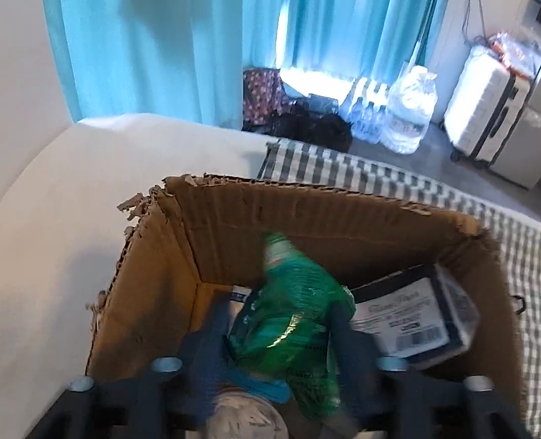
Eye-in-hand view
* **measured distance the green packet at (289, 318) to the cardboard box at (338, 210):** 3.6 inches
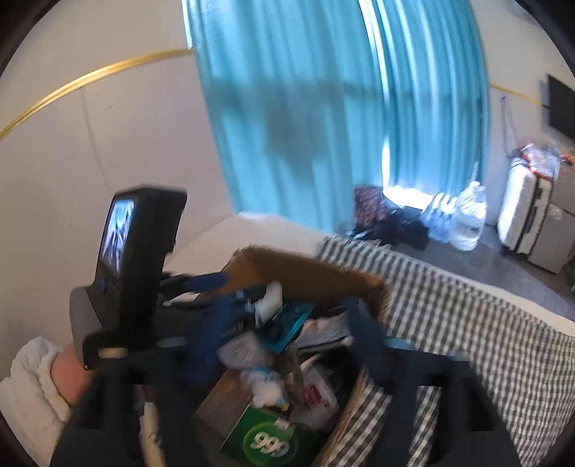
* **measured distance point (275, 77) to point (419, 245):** 49.2 inches
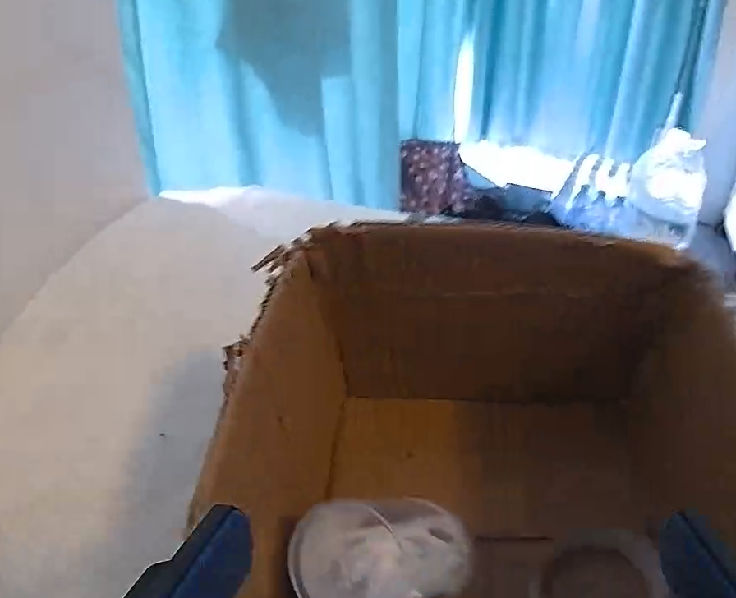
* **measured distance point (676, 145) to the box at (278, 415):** 57.9 inches
